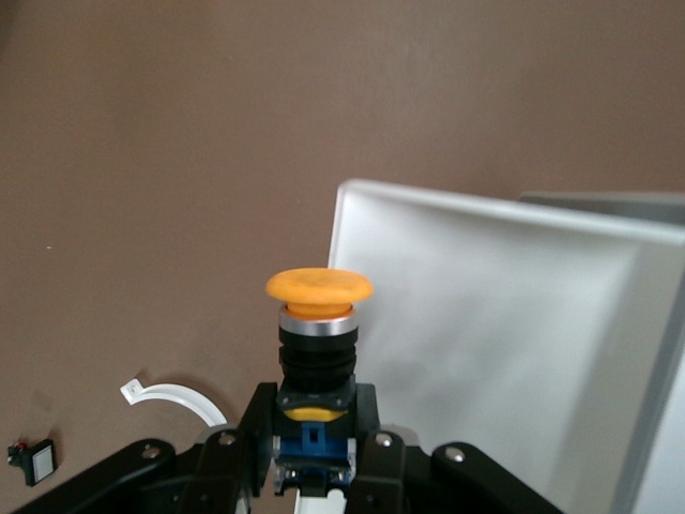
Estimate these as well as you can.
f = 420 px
**Question:** How distant is the drawer tray located at (482,321) from the surface at (335,440)?
1: 128 millimetres
2: 202 millimetres
3: 52 millimetres
4: 82 millimetres
**Answer:** 1

**Question:** Please tell me the depth of the drawer tray located at (482,321) as seen from the camera.
1: 239 millimetres
2: 112 millimetres
**Answer:** 1

**Question:** Is the surface at (487,432) less than 100 millimetres away from where the picture was taken?
1: No
2: Yes
**Answer:** 1

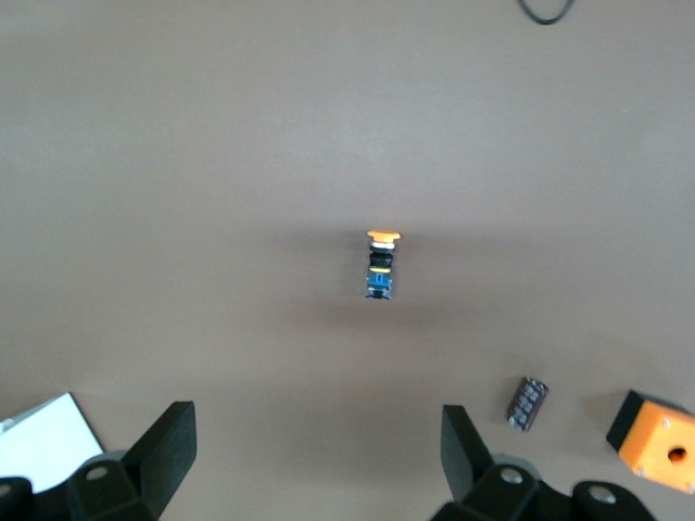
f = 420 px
**Question:** How distant is the button located at (378,265) from the orange box located at (658,439)?
1: 203 millimetres
2: 375 millimetres
**Answer:** 2

**Question:** Please tell me the depth of the surface at (332,20) as seen from the camera.
1: 1004 millimetres
2: 477 millimetres
**Answer:** 2

**Question:** Is the orange box located at (658,439) less than 300 millimetres away from where the picture was taken?
1: No
2: Yes
**Answer:** 1

